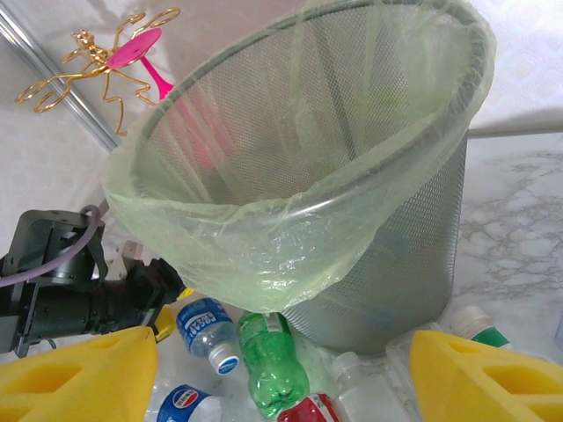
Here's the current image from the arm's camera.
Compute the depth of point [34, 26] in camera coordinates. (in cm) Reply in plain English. The z-distance from the camera to point [34, 26] is 66.1 cm.
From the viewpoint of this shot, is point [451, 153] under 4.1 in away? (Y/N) N
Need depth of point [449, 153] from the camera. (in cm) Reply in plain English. Point [449, 153] is at a depth of 17.6 cm.
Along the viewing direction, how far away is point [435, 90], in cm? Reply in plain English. The camera sees point [435, 90] at a depth of 30.5 cm.
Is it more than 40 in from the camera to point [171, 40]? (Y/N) N
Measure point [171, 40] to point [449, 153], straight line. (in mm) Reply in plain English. In the real scene, point [171, 40] and point [449, 153] are separated by 562 mm, point to point.
